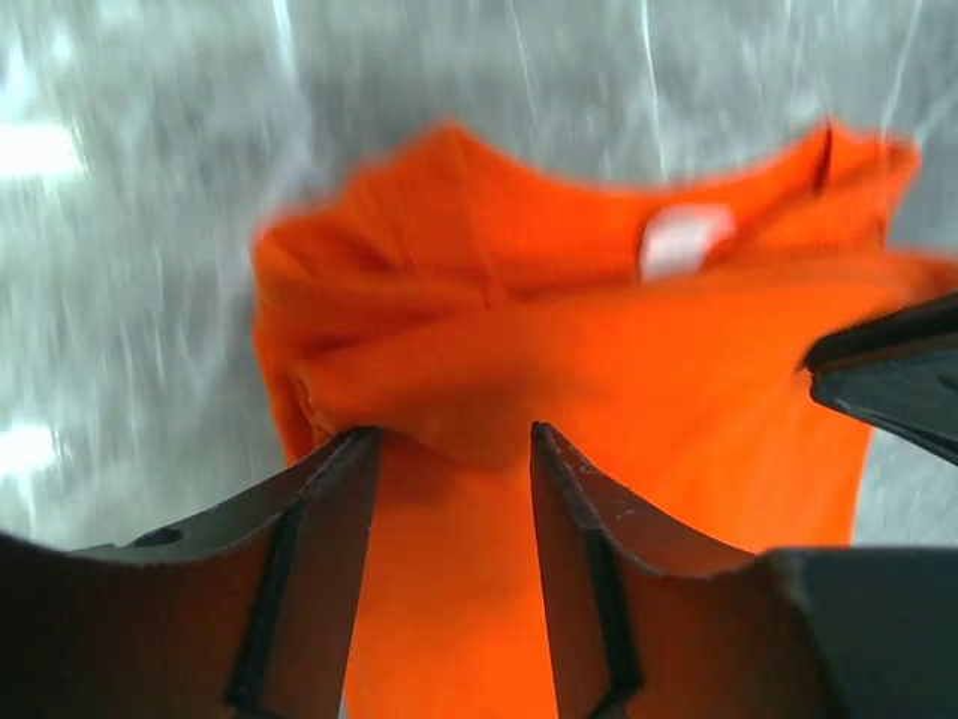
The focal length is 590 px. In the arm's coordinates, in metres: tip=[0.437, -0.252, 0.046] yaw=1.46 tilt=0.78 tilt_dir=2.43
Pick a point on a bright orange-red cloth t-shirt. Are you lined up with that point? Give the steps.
Bright orange-red cloth t-shirt: pixel (464, 298)
Spot straight below the gripper: (435, 419)
Error right in the picture: about 0.013 m
Error up in the picture: about 0.032 m
Picture right, in the arm's axes = (cos(yaw), sin(yaw)) = (cos(1.46), sin(1.46)) = (0.111, 0.994)
Picture up, in the arm's axes = (-sin(yaw), cos(yaw)) = (-0.994, 0.111)
Move = error right * picture right + error up * picture up = 0.013 * (0.111, 0.994) + 0.032 * (-0.994, 0.111) = (-0.030, 0.016) m
New position = tip + move = (0.437, -0.252) + (-0.030, 0.016) = (0.407, -0.236) m
Length of the move = sqrt((-0.030)^2 + 0.016^2) = 0.034 m
Lined up (within 0.02 m)? 0.034 >= 0.02, so no
